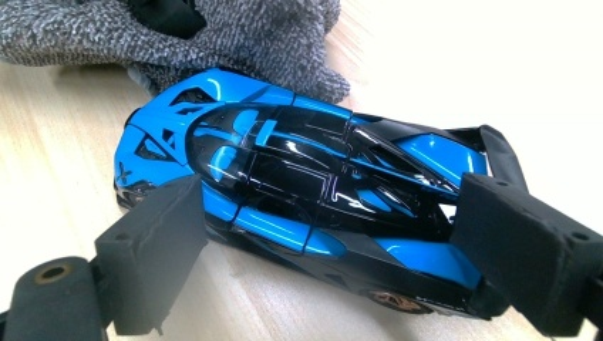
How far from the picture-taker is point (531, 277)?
61 mm

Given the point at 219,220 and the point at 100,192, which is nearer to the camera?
the point at 219,220

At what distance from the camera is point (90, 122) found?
14.5 cm

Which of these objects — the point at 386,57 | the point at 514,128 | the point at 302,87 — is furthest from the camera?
the point at 386,57

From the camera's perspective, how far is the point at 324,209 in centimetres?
9.6

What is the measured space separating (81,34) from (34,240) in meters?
0.084

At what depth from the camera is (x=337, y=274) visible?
0.320ft

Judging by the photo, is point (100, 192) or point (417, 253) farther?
point (100, 192)

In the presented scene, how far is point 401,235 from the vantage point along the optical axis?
0.095 m

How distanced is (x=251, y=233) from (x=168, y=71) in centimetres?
8.6

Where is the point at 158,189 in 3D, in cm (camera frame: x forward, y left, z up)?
(7.8, 3.6, -0.5)

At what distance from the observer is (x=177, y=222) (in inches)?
2.77

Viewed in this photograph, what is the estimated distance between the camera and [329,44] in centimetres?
18.4

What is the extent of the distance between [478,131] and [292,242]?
72 millimetres

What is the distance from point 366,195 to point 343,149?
0.055 feet

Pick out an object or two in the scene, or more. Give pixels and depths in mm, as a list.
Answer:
- toy car (313, 176): 98 mm
- cloth (214, 36): 126 mm

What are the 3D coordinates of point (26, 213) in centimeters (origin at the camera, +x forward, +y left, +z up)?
(12.1, 10.8, -1.7)

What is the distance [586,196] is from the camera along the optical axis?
140mm
